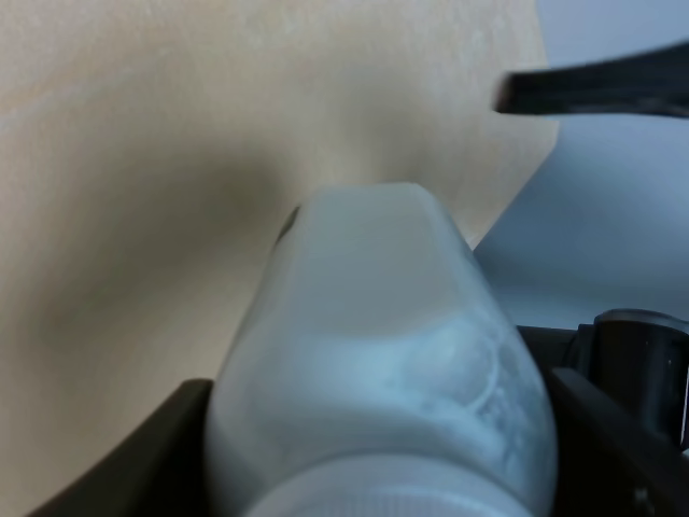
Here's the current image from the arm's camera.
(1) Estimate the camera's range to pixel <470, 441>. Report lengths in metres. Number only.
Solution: 0.093
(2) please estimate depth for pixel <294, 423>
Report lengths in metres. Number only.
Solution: 0.089
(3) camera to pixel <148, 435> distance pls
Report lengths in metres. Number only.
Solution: 0.092
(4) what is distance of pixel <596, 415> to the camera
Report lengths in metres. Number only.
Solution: 0.095
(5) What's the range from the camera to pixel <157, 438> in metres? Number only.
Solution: 0.091
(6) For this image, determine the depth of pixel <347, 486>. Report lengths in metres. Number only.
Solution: 0.081
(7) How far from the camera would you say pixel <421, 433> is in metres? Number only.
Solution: 0.089
